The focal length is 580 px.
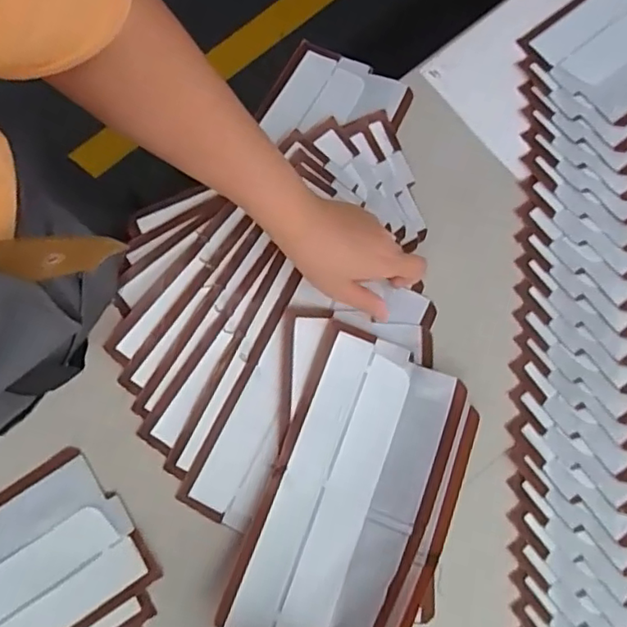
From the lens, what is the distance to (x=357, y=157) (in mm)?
505

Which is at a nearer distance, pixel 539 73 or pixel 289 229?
pixel 289 229

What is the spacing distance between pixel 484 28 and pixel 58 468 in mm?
541

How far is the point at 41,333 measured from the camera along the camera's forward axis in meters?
0.287

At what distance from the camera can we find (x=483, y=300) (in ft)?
1.637

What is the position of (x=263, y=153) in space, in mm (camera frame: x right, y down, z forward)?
(-33, -108, 382)

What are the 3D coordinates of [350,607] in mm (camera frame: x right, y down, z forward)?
(27, 208, 428)

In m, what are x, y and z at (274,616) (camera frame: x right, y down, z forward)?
(-0.028, 0.219, 0.440)

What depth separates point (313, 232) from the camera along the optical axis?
0.413 metres

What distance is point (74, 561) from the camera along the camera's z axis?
47.9 cm

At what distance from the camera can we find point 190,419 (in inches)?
19.18

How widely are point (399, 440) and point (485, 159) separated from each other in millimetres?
260

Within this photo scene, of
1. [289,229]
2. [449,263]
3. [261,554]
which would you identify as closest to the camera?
[289,229]

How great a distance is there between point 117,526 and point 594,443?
1.273ft

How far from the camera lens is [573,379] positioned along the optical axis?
474 millimetres

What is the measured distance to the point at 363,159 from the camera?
1.660ft

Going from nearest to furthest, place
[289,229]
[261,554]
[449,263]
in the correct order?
[289,229]
[261,554]
[449,263]

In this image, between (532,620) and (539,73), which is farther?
(539,73)

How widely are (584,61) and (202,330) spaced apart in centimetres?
42.0

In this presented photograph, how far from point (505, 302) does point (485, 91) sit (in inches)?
7.85

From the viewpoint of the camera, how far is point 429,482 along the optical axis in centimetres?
45.0

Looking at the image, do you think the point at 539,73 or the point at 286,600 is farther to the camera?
the point at 539,73

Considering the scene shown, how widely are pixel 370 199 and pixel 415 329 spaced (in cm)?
12.1
